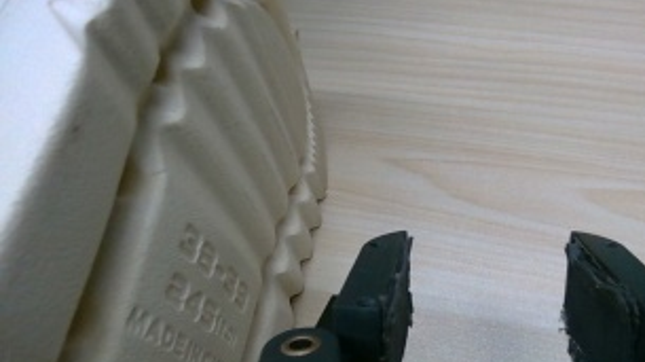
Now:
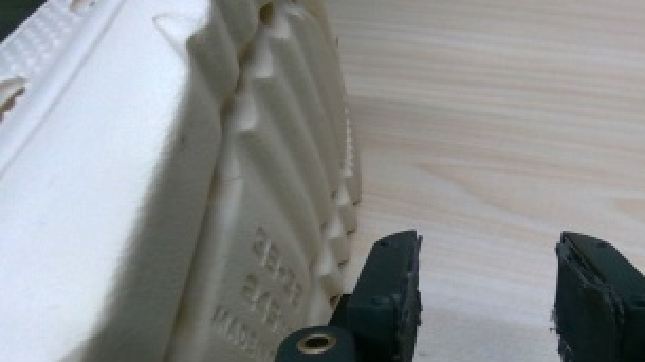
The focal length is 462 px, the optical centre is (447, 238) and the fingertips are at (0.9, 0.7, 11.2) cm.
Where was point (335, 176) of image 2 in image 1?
[291, 172]
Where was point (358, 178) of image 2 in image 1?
[323, 174]
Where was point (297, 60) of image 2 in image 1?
[238, 50]
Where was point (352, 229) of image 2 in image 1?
[315, 226]
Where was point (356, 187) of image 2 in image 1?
[320, 183]
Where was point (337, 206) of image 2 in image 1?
[296, 202]
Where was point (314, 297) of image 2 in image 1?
[267, 296]
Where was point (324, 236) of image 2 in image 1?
[280, 233]
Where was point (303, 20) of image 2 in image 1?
[245, 9]
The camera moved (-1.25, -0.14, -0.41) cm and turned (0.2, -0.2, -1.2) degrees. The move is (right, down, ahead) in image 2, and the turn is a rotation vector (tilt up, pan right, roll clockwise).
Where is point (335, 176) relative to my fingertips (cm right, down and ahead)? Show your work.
Match in image 1: (291, 172)
Lens distortion: small
Without the rotation = (291, 172) rotated by (-0.2, 0.2, 1.2) degrees = (294, 170)
Parallax in x = 294 − 335 = -41 px
Pixels from centre = 294 − 447 = -153 px
Depth = (focal length × move right − pixels from centre × move ahead) / parallax = (462 × (-1.25) − (-153) × (-0.41)) / (-41) = (-577.5 − 62.73) / (-41) = -640.23 / (-41) = 15.6 cm
Right of the camera = (x − centre x) × depth / focal length = (335 − 447) × 15.6 / 462 = -3.8 cm
Down from the camera = (y − centre y) × depth / focal length = (176 − 238) × 15.6 / 462 = -2.1 cm
Offset = (right, down, depth) − fingertips = (-3.8, -2.1, 15.6) − (0.9, 0.7, 11.2) = (-4.7, -2.8, 4.4) cm
If I closed now, would that point be between the fingertips? no
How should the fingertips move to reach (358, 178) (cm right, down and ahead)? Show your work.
Match in image 1: (323, 174)
Lens distortion: small
Without the rotation = (323, 174) rotated by (-0.2, 0.2, 1.2) degrees = (326, 173)
Parallax in x = 326 − 358 = -32 px
Pixels from centre = 326 − 447 = -121 px
Depth = (focal length × move right − pixels from centre × move ahead) / parallax = (462 × (-1.25) − (-121) × (-0.41)) / (-32) = (-577.5 − 49.61) / (-32) = -627.11 / (-32) = 19.6 cm
Right of the camera = (x − centre x) × depth / focal length = (358 − 447) × 19.6 / 462 = -3.8 cm
Down from the camera = (y − centre y) × depth / focal length = (178 − 238) × 19.6 / 462 = -2.5 cm
Offset = (right, down, depth) − fingertips = (-3.8, -2.5, 19.6) − (0.9, 0.7, 11.2) = (-4.7, -3.2, 8.4) cm
If I closed now, would that point be between the fingertips? no
